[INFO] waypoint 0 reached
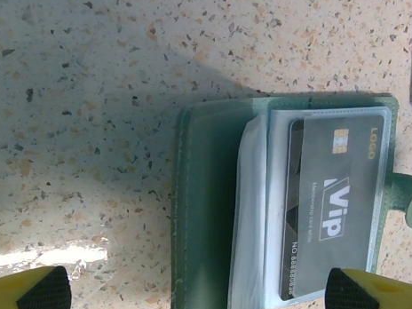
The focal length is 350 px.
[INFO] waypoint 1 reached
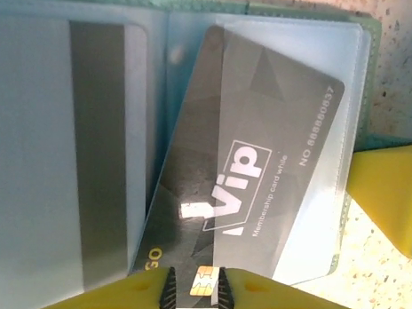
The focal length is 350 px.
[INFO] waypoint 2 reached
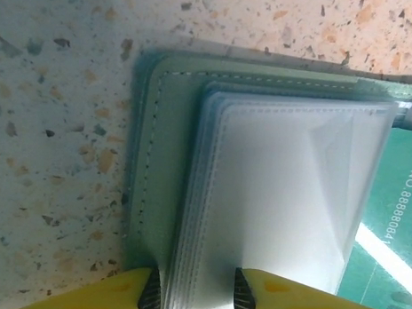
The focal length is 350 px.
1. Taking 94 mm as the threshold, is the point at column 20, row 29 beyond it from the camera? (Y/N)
N
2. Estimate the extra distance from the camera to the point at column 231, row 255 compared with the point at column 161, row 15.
That's about 23 mm.
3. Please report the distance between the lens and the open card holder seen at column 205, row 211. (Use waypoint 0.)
I'd estimate 130 mm.
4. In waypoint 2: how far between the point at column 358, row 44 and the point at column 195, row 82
48 mm or so.
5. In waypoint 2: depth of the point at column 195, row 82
The point at column 195, row 82 sits about 77 mm away.
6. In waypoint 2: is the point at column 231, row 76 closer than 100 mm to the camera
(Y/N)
Y
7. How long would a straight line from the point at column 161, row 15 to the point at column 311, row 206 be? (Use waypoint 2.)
Close to 64 mm.
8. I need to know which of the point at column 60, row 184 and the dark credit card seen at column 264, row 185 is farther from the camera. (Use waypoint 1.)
My answer is the dark credit card seen at column 264, row 185.
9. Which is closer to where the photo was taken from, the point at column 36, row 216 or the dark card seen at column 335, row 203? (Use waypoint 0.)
the point at column 36, row 216
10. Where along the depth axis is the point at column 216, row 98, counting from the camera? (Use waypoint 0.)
That's 140 mm.
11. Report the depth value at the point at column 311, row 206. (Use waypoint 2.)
About 98 mm from the camera.
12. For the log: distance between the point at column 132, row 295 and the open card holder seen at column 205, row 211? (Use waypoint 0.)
My estimate is 49 mm.
